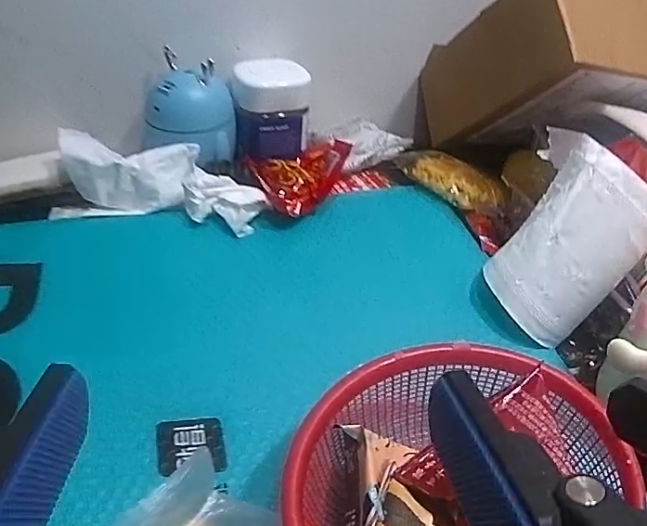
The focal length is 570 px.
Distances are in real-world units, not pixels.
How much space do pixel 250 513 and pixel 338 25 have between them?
459 millimetres

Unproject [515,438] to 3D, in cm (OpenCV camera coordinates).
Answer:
(3.5, 3.1, 9.4)

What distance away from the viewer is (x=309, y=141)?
0.57 m

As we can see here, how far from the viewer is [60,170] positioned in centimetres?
47.8

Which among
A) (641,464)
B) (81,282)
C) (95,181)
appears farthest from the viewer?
(95,181)

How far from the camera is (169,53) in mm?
484

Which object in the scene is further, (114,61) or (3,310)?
(114,61)

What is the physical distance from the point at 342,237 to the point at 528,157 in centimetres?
21.1

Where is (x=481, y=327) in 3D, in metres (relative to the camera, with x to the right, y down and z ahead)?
(0.113, 0.047, 0.396)

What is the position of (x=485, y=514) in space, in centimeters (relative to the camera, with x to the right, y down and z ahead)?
(2.8, 4.3, 8.8)

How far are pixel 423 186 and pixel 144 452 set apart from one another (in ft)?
1.14

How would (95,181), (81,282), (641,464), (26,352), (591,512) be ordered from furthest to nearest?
(95,181) → (81,282) → (26,352) → (641,464) → (591,512)

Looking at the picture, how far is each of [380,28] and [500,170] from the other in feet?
0.62

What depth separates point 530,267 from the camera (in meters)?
0.37

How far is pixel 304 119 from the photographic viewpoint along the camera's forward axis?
523mm

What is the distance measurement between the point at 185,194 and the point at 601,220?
32.1cm

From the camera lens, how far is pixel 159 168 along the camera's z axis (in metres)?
0.47

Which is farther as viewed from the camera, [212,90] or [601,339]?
[212,90]

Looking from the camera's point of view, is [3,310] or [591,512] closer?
[591,512]

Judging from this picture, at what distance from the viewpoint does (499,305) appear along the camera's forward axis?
0.41 meters

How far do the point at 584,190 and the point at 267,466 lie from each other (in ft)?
0.87

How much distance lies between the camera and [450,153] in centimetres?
57.5

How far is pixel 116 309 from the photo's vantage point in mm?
388
